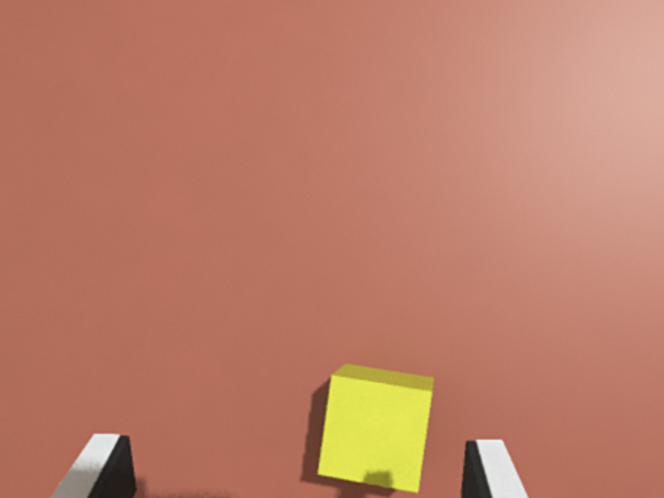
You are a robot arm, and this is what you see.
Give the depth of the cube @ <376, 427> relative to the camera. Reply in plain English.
Somewhere near 22.3 cm.
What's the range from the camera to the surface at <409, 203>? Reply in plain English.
Approximately 25.9 cm.
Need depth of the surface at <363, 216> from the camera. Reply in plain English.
It's roughly 26.2 cm from the lens.
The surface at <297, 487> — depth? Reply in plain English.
The camera is 26.0 cm from the surface at <297, 487>.
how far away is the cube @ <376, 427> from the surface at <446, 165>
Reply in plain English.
Best guess: 10.1 cm.
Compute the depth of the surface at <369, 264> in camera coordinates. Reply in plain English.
Approximately 26.0 cm.
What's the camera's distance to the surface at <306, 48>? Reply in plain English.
It's about 26.9 cm away.
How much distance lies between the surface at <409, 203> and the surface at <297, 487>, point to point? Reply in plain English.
Around 11.9 cm, point to point.
